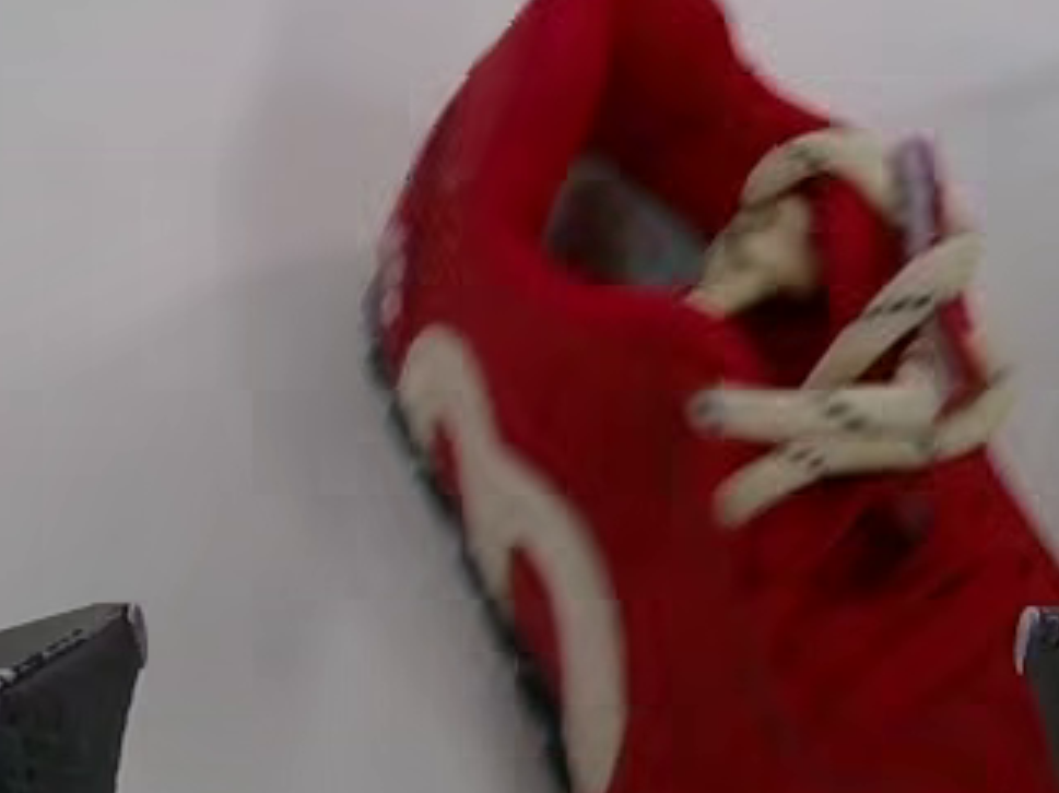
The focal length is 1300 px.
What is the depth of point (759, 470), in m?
0.142
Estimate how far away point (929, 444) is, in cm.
14.3
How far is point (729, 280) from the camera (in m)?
0.162
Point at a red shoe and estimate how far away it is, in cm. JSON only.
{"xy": [759, 555], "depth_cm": 14.6}
